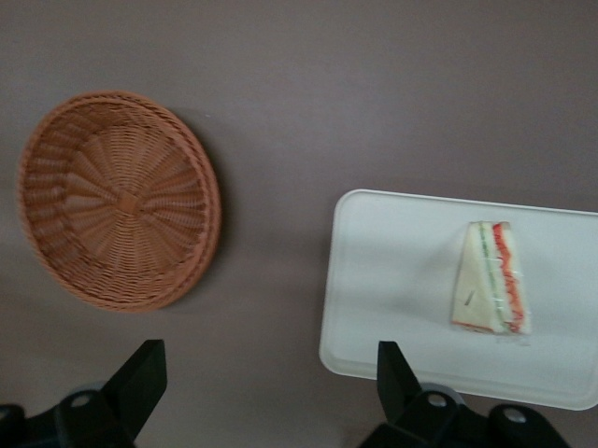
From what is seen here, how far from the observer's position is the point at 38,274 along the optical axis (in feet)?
1.866

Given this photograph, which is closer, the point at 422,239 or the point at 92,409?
the point at 92,409

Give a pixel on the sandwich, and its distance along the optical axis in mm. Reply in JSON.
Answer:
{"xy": [491, 281], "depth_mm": 455}

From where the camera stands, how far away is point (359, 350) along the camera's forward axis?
0.513 meters

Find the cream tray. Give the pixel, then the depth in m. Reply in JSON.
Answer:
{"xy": [392, 281], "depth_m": 0.492}

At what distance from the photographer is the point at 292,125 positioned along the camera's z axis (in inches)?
18.81

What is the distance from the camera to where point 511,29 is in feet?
1.396

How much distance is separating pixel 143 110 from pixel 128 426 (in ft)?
1.355

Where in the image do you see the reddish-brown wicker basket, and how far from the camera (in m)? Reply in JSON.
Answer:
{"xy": [117, 200], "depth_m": 0.514}

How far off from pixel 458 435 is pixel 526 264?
0.445 metres

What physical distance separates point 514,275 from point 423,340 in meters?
0.145

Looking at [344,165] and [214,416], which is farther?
[214,416]

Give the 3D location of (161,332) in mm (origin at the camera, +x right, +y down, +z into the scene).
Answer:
(-216, 160, 555)

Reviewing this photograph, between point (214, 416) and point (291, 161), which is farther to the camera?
point (214, 416)

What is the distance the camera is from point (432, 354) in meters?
0.500

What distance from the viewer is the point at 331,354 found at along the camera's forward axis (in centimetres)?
51.8

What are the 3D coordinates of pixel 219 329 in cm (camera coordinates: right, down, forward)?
(-12.3, 15.1, 54.0)

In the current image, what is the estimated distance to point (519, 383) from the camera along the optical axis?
0.491 m

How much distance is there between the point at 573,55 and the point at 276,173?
1.246ft

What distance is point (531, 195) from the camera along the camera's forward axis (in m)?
0.452
